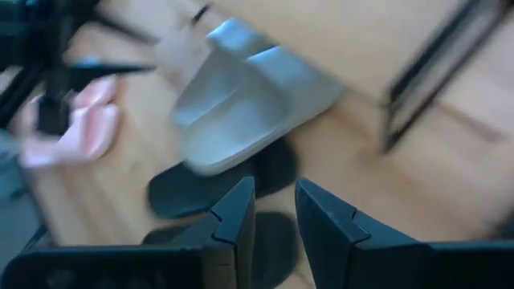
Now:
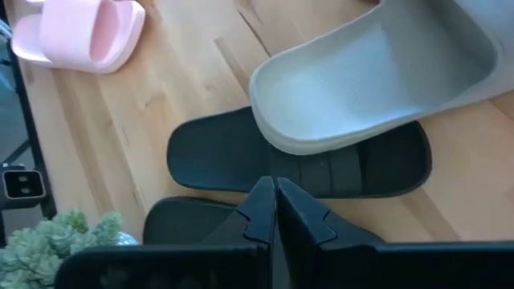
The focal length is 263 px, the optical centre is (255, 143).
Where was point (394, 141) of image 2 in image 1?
[276, 150]
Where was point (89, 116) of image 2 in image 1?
[88, 193]
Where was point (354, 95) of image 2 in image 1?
[238, 131]
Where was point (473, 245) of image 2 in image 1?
on the gripper
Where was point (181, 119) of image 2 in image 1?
[153, 174]
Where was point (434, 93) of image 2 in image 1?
[276, 119]
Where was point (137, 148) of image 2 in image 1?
[128, 206]
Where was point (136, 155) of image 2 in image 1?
[128, 211]
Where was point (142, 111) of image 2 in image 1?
[126, 178]
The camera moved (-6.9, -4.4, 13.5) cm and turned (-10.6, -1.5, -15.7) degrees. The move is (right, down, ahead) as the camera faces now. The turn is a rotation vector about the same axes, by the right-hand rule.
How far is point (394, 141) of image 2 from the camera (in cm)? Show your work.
Same point in image 1: (276, 150)
Lens distortion: small
With the camera's turn undone = (276, 150) rotated by (10.6, 1.5, 15.7) degrees = (287, 108)
Shift in x = 287 - 394 = -107 px
Pixels from centre = 287 - 255 = 32 px
Depth = (focal length · move right - pixels from centre · move ahead) / shift = (263 · (-6.9) - 32 · 13.5) / (-107) = (-1814.7 - 432) / (-107) = -2246.7 / (-107) = 21.0 cm
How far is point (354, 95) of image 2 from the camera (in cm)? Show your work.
Same point in image 1: (238, 131)
Lens distortion: small
With the camera's turn undone = (238, 131) rotated by (10.6, 1.5, 15.7) degrees = (255, 79)
Shift in x = 255 - 354 = -99 px
Pixels from centre = 255 - 255 = 0 px
Depth = (focal length · move right - pixels from centre · move ahead) / shift = (263 · (-6.9) - 0 · 13.5) / (-99) = (-1814.7 - 0) / (-99) = -1814.7 / (-99) = 18.3 cm
